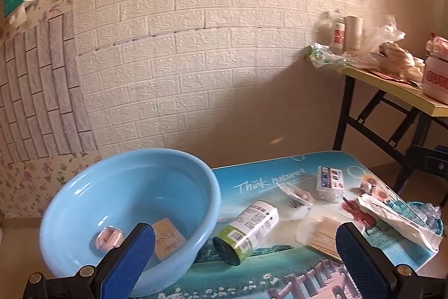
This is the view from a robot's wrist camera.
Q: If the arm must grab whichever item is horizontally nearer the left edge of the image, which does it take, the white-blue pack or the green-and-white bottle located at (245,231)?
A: the green-and-white bottle
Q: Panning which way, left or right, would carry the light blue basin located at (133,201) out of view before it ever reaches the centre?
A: right
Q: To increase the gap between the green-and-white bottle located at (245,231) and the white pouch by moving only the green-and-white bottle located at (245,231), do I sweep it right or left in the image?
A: left
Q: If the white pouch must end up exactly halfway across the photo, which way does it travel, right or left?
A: left
